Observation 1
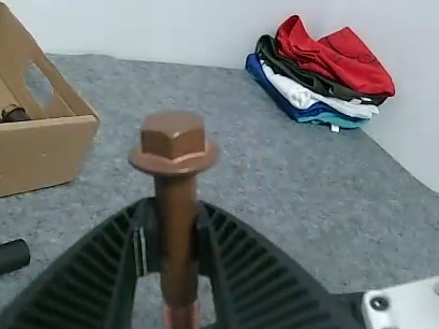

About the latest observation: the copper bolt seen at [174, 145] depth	114 millimetres
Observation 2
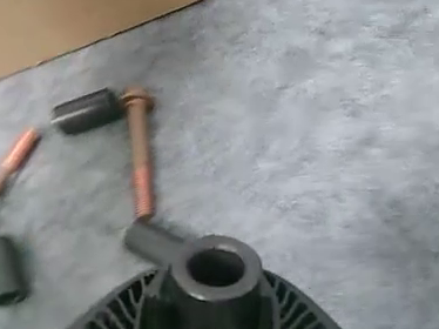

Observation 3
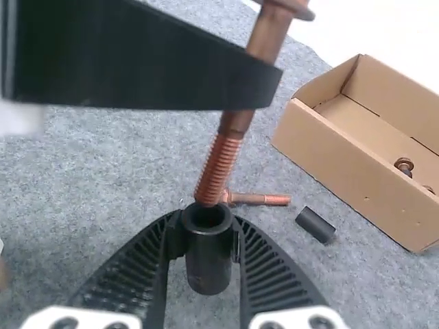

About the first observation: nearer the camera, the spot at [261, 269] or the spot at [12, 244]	The spot at [261, 269]
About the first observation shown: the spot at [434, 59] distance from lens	669 millimetres
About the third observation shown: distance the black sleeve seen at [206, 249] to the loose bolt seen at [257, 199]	183 millimetres
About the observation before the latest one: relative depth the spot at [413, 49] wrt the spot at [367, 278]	44 millimetres
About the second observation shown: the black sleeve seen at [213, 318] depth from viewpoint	112 millimetres
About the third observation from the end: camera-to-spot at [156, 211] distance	123 millimetres
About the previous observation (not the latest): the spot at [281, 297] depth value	121 millimetres
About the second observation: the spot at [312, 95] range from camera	274 millimetres
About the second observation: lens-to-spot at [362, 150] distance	253 millimetres
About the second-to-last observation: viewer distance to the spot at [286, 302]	116 millimetres
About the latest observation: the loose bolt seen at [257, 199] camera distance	297 millimetres
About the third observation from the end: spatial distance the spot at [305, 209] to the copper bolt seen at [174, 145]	368 millimetres
